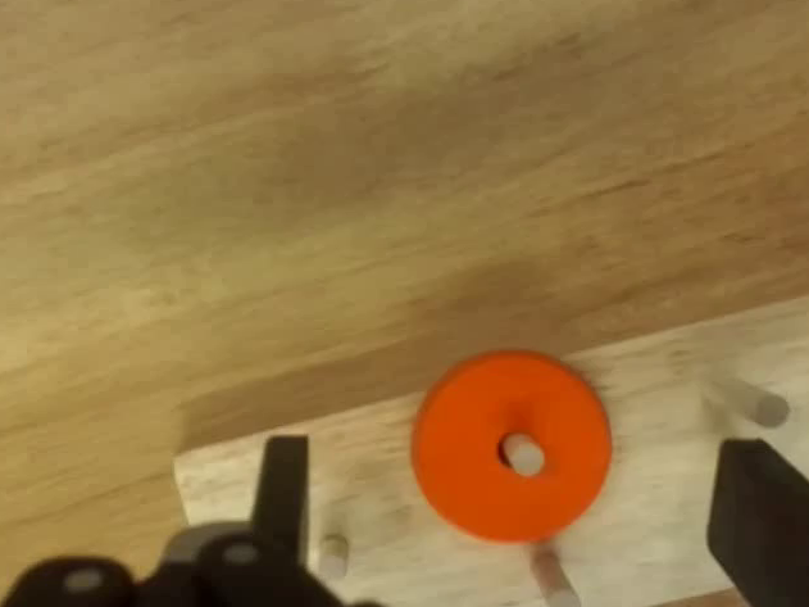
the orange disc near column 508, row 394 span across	3.8cm
